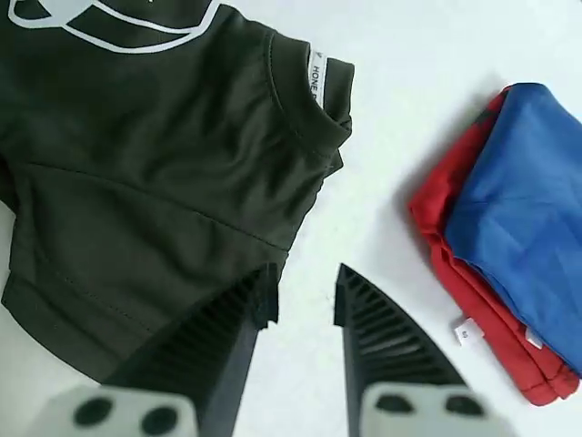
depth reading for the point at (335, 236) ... 0.251 m
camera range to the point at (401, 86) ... 0.278 m
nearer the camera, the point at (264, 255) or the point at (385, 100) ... The point at (264, 255)
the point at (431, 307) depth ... 0.263 m
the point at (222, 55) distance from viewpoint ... 0.234 m
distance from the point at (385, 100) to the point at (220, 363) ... 0.226 m
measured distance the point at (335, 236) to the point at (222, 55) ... 0.124 m
